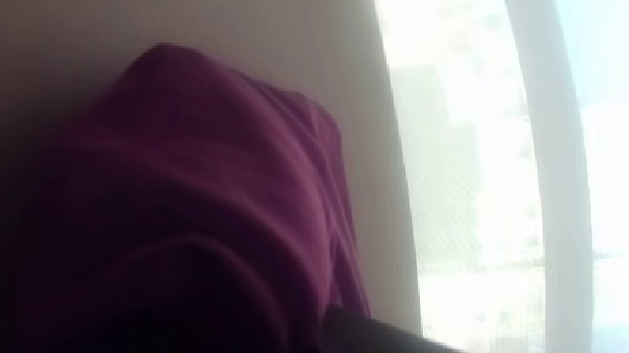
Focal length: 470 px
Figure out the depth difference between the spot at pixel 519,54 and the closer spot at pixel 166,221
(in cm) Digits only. 37.0
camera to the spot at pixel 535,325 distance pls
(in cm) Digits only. 44.6
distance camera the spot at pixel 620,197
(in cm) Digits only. 40.6
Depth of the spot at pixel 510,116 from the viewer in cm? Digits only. 44.7
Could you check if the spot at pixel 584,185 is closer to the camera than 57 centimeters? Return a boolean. true
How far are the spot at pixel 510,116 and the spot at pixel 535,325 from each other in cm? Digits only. 22.2
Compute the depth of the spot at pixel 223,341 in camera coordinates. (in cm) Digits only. 6.7
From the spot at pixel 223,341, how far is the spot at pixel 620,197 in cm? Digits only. 47.3
